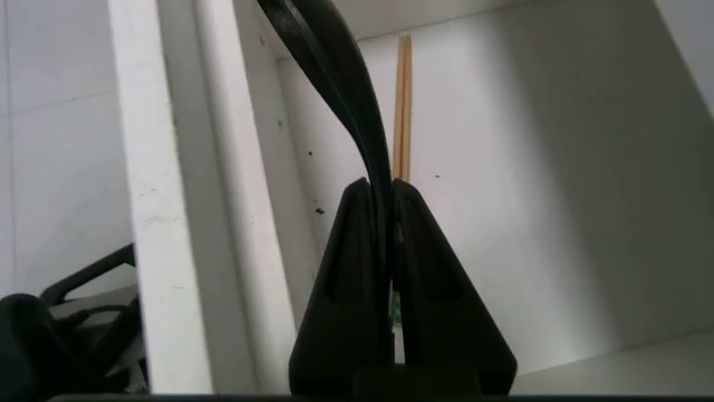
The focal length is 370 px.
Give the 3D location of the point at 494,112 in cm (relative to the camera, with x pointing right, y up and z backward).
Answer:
(11.2, 7.1, -28.7)

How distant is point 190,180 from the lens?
11.7 cm

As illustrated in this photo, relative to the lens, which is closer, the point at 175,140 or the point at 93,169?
the point at 175,140

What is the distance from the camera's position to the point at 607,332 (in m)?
0.249

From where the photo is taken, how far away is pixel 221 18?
0.160 meters

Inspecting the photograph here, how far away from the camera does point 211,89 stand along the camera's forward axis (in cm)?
15.0

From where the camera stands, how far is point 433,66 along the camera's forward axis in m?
0.298

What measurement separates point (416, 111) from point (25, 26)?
95.1 cm

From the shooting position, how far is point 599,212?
26.6 centimetres

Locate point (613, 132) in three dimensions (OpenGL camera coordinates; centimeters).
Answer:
(20.0, 5.3, -27.6)

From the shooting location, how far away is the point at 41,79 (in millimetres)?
745

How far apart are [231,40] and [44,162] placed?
0.778 metres

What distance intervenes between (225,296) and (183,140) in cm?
5.4

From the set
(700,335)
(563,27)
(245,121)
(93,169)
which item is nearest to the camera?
(245,121)

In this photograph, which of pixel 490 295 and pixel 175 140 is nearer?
pixel 175 140

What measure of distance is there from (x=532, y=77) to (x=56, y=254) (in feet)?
2.662

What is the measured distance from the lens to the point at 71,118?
72.0 cm
